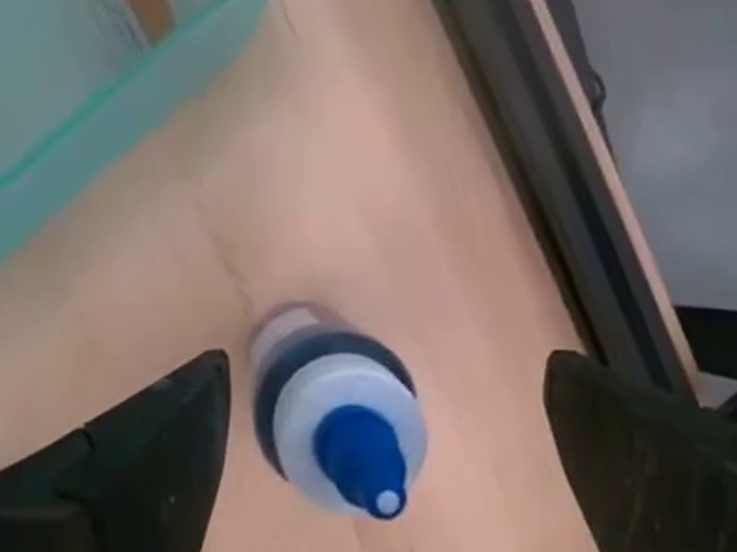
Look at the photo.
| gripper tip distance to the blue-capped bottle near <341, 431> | 1.3 cm |
